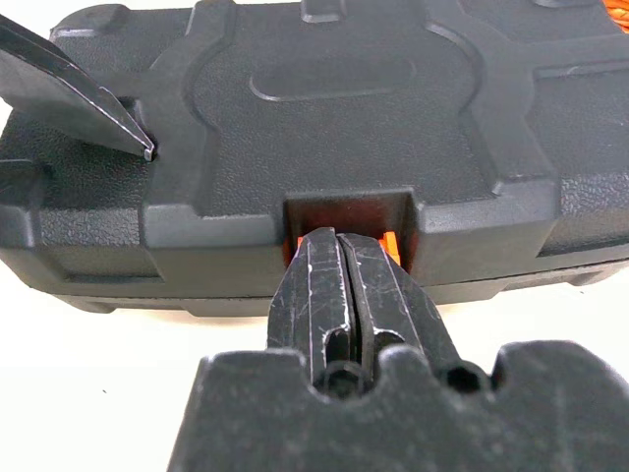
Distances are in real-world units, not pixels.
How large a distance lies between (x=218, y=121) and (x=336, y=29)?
6.6 cm

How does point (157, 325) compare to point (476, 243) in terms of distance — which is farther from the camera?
point (157, 325)

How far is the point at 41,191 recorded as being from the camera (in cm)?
11.2

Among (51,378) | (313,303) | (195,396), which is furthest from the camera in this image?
(51,378)

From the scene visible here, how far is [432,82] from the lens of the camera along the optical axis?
128mm

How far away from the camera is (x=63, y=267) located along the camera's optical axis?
0.386 feet

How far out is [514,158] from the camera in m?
0.11

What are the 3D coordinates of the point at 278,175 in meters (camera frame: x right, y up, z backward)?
(-0.009, 0.017, -0.109)

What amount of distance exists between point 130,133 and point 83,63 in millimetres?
63

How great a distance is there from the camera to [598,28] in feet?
0.47

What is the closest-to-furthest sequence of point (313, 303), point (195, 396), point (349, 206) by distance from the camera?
point (195, 396), point (313, 303), point (349, 206)

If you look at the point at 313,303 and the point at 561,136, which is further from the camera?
the point at 561,136

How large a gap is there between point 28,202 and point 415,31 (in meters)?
0.14

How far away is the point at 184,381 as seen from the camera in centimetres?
13.5

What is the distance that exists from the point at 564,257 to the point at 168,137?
0.13 meters

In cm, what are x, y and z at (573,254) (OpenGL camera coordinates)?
(8.2, -0.6, -12.0)

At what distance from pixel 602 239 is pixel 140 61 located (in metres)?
0.17

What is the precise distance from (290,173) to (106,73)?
0.09 m

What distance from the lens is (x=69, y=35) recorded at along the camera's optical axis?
0.528 feet

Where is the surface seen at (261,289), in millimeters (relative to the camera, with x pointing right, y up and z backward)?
(-15, -17, -123)

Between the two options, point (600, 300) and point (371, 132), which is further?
point (600, 300)

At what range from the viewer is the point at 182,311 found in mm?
150

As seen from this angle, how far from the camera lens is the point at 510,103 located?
0.394ft
